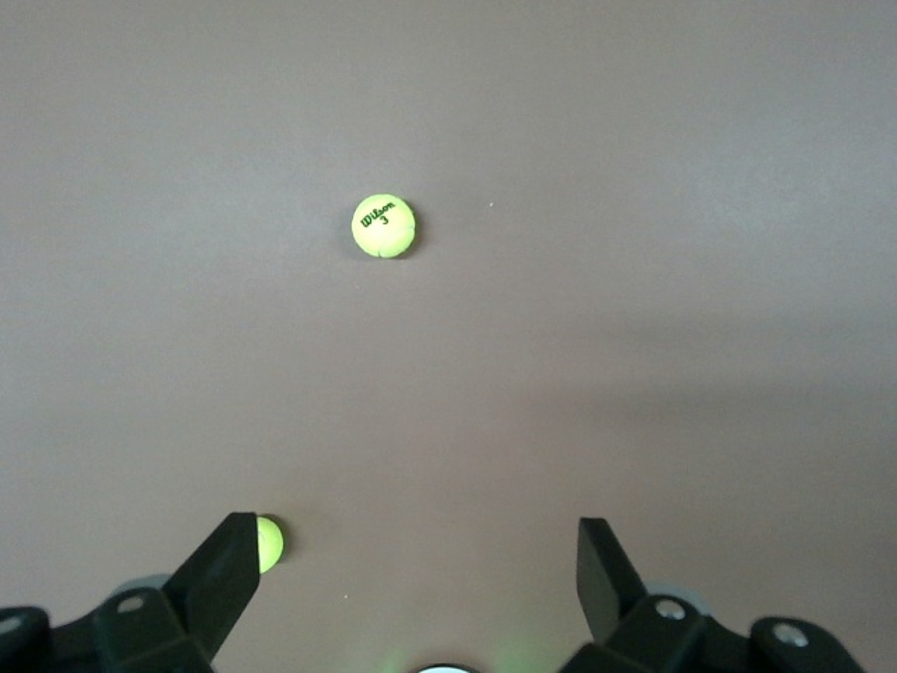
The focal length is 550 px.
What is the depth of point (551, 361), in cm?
65.2
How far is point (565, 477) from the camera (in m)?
0.67
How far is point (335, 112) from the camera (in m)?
0.62
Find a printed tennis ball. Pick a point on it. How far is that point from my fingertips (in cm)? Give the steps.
Where the fingertips would meet: at (418, 548), depth ≈ 16.4 cm
Printed tennis ball: at (384, 218), depth ≈ 57.9 cm
Forward = object depth − fingertip depth = 57.9 − 16.4 = 41.5 cm
Right of the fingertips ≈ -6.2 cm
Down from the fingertips ≈ -19.5 cm
Straight-line distance = √(forward² + right² + down²) = √(41.5² + (-6.2)² + (-19.5)²) = 46.3 cm
